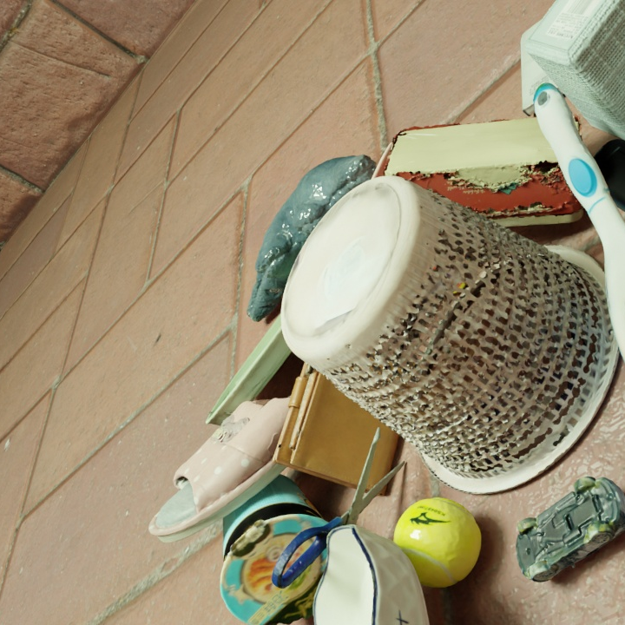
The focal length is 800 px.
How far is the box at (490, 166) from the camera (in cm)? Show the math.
Opposite edges: (374, 176), (556, 163)
Real span parallel to the image plane ≈ 15.8 cm
Apparent span = √((556 − 374)² + (176 − 163)²) = 182 px
Distance = focal length × real span ÷ apparent span = 800 × 15.8 ÷ 182 = 69.5 cm
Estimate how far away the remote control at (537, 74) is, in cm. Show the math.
Opposite edges: (531, 26), (533, 115)
Real span parallel to the image plane ≈ 9.2 cm
Apparent span = √((533 − 531)² + (115 − 26)²) = 89 px
Distance = focal length × real span ÷ apparent span = 800 × 9.2 ÷ 89 = 82.7 cm
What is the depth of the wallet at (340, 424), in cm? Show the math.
Opposite edges: (287, 413), (397, 450)
Real span parallel to the image plane ≈ 10.6 cm
Apparent span = √((397 − 287)² + (450 − 413)²) = 116 px
Distance = focal length × real span ÷ apparent span = 800 × 10.6 ÷ 116 = 73.1 cm
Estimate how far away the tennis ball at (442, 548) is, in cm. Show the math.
Opposite edges: (436, 497), (436, 587)
Real span parallel to the image plane ≈ 6.8 cm
Apparent span = 587 − 497 = 90 px
Distance = focal length × real span ÷ apparent span = 800 × 6.8 ÷ 90 = 60.4 cm
